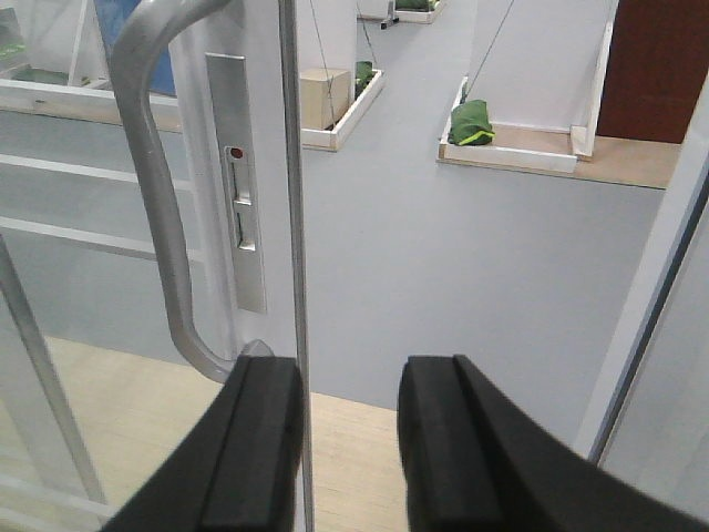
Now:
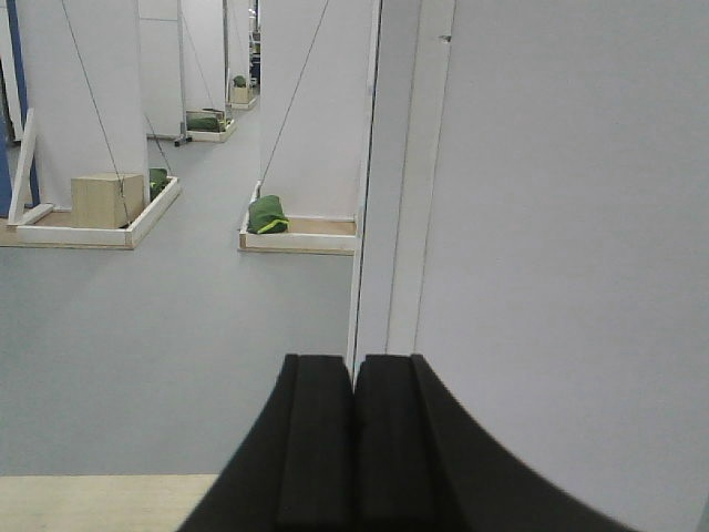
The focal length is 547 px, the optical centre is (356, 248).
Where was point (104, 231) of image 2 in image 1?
[312, 131]
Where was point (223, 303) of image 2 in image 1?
[417, 222]
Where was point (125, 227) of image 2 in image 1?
[331, 128]
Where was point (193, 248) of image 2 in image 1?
[392, 155]
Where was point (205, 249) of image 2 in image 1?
[404, 157]
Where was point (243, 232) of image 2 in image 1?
[443, 142]
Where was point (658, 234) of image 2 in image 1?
out of view
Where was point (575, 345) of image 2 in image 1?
out of view
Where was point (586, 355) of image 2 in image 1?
out of view
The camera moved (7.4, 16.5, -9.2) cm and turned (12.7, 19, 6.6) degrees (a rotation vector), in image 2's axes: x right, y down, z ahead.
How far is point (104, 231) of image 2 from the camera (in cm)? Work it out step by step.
In image 1: (312, 131)
Lens distortion: small
Corrected for the turn = (312, 131) rotated by (-12.7, -19, -6.6) degrees = (113, 267)
Disparity in y = 267 - 231 = 36 px
Pixels from centre = 267 - 248 = 19 px
Depth = (focal length * move down - pixels from centre * move ahead) / disparity = (547 * 16.5 - 19 * (-9.2)) / 36 = (9025.5 - (-174.8)) / 36 = 9200.3 / 36 = 255.6 cm
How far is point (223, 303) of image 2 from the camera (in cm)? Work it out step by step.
In image 1: (417, 222)
Lens distortion: small
Corrected for the turn = (417, 222) rotated by (-12.7, -19, -6.6) degrees = (236, 349)
Disparity in y = 349 - 303 = 46 px
Pixels from centre = 349 - 248 = 101 px
Depth = (focal length * move down - pixels from centre * move ahead) / disparity = (547 * 16.5 - 101 * (-9.2)) / 46 = (9025.5 - (-929.2)) / 46 = 9954.7 / 46 = 216.4 cm
